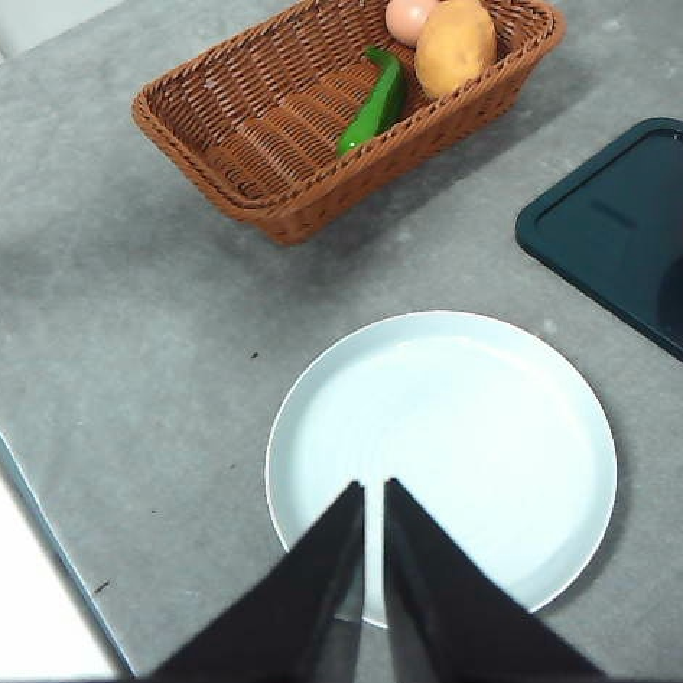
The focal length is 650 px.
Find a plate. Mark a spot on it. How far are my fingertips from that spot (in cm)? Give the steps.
Where the fingertips would meet: pixel (376, 500), depth ≈ 12.3 cm
Plate: pixel (457, 405), depth ≈ 37.9 cm
Ahead = object depth − fingertip depth = 37.9 − 12.3 = 25.6 cm
Right of the fingertips ≈ 4.9 cm
Down from the fingertips ≈ 0.6 cm
Total distance = √(ahead² + right² + down²) = √(25.6² + 4.9² + 0.6²) = 26.1 cm
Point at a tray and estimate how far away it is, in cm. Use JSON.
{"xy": [608, 227], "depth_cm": 43.8}
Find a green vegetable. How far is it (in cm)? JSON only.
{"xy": [380, 111], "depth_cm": 47.5}
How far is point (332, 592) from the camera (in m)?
0.083
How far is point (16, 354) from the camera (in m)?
0.452
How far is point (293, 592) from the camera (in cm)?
8.2
